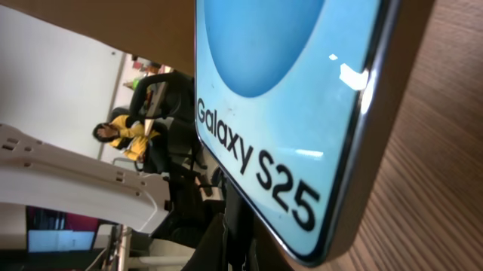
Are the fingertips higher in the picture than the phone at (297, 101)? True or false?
False.

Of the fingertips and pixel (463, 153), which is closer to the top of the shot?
Pixel (463, 153).

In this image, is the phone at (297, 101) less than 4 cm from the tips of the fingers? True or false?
False.

